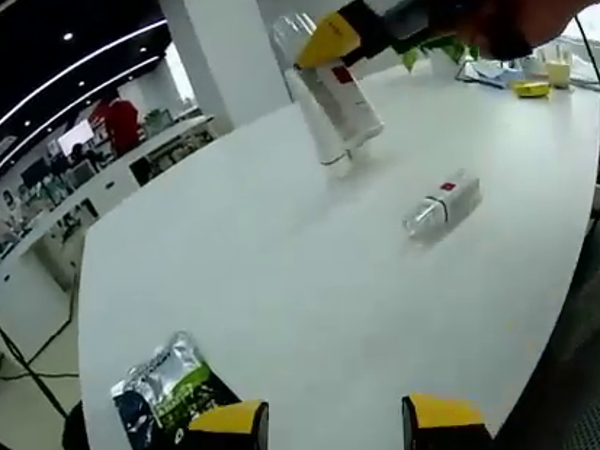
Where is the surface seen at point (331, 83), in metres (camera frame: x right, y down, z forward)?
(0.021, -0.102, 0.204)

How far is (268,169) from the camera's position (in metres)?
0.611

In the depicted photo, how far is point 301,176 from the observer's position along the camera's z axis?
523mm

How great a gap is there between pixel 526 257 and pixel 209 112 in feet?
10.555

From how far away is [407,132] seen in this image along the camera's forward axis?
1.820 ft

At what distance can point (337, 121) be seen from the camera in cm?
21.4

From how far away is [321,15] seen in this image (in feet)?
8.458

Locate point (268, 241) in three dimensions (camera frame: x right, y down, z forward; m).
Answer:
(-0.040, 0.021, 0.385)

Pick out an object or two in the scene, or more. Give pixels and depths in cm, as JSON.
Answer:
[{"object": "small bottle", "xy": [440, 203], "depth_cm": 28.8}]

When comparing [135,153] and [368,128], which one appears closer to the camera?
[368,128]

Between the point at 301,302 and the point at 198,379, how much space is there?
11.9 centimetres

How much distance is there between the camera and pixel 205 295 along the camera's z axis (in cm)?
33.4

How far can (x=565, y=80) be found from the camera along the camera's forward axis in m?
0.585

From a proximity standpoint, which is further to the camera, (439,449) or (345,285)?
(345,285)

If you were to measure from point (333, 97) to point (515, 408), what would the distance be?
0.801ft

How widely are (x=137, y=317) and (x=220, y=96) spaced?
2.722 m

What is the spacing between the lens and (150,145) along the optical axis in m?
2.439

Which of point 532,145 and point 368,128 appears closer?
point 368,128
